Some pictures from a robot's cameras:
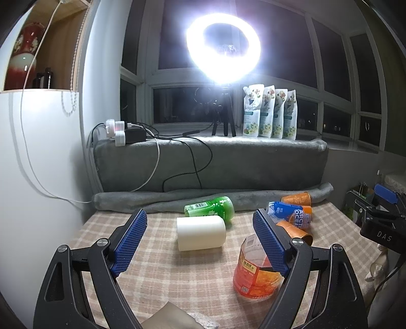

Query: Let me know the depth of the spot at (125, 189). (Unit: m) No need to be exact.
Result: 0.46 metres
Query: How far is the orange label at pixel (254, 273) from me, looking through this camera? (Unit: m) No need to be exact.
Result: 0.17 metres
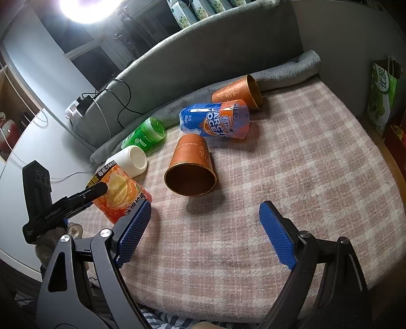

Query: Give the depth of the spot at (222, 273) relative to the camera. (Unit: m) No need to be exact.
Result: 0.15 metres
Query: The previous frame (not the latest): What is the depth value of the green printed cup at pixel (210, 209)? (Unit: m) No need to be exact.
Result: 0.36 metres
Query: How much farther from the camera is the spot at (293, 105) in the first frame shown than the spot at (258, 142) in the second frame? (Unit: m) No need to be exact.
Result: 0.32 metres
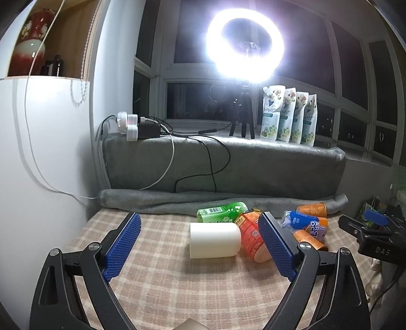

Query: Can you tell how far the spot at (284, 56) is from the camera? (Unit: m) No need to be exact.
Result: 0.94 metres
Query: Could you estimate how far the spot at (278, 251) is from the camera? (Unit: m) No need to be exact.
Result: 0.07 metres
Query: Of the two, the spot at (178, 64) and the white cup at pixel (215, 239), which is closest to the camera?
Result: the white cup at pixel (215, 239)
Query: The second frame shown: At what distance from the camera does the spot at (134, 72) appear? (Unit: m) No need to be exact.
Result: 0.33 metres
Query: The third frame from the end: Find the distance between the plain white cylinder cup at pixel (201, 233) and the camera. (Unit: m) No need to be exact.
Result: 0.28 metres
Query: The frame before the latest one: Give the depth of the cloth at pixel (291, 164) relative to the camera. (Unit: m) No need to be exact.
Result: 0.19 metres
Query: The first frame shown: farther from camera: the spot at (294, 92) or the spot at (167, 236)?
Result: the spot at (294, 92)
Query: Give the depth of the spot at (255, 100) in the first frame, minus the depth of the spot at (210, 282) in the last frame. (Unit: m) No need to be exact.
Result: 0.34 metres
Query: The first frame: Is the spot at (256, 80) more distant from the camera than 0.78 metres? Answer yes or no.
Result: yes
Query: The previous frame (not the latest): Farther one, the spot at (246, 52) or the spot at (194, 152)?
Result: the spot at (246, 52)
